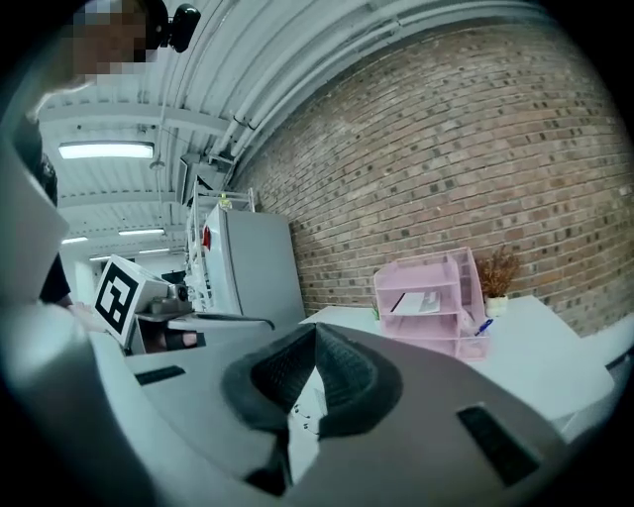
* **desk organizer position in the image:** (437, 270)
* **depth to pixel (257, 149):** 154.6 centimetres
